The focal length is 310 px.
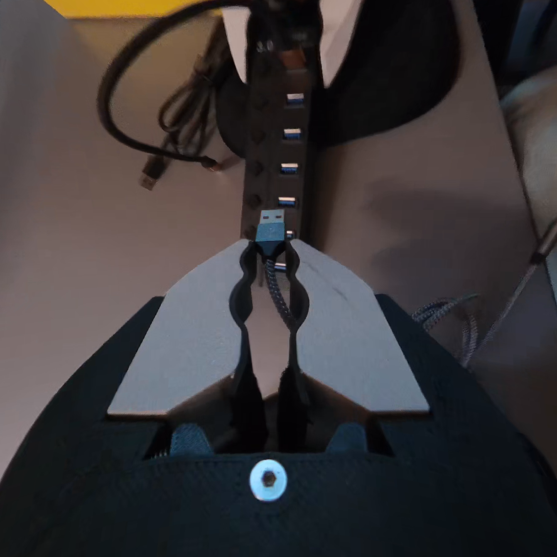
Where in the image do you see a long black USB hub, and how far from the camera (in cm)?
(288, 152), 20.0 cm

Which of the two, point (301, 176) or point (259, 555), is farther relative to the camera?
point (301, 176)

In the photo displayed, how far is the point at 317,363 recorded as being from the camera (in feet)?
0.243

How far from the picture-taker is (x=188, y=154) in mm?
280

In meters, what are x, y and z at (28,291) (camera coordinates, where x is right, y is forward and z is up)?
(-0.267, 0.325, -0.013)

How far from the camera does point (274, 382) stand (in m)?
0.227

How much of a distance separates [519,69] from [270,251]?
1107mm

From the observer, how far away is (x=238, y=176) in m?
0.260

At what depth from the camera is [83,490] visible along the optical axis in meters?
0.052

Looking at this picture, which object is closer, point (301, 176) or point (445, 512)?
point (445, 512)

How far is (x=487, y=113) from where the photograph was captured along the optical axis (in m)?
0.203

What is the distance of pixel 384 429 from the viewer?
62 millimetres

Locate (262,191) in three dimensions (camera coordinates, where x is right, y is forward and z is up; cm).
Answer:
(-1.1, 20.6, 5.8)

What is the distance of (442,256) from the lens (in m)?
0.201

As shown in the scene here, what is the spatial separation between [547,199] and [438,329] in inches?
3.69

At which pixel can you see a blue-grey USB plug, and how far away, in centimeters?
[270,231], 13.6 centimeters

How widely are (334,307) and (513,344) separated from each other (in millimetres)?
154

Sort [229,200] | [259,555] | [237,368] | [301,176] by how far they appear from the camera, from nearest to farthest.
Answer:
[259,555] < [237,368] < [301,176] < [229,200]

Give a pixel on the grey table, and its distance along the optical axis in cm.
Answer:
[61,257], 31.6 cm

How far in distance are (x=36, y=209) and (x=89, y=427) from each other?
0.381 meters
